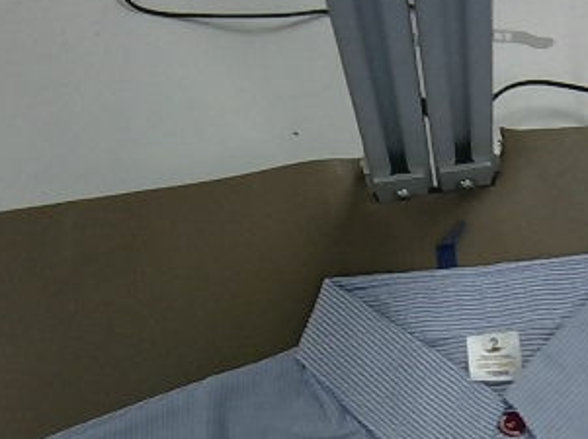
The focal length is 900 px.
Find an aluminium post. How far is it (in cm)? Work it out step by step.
Location: (407, 22)
Endpoints: (333, 23), (491, 14)
Size in pixels = sqrt((491 - 333)^2 + (23 - 14)^2) = 158 px
Physical size: about 6.0 cm
Distance from the camera = focal length * physical size / size in pixels = 900 * 6.0 / 158 = 34.2 cm
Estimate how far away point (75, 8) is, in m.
0.683
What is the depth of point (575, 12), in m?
0.630
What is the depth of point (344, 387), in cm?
43.2
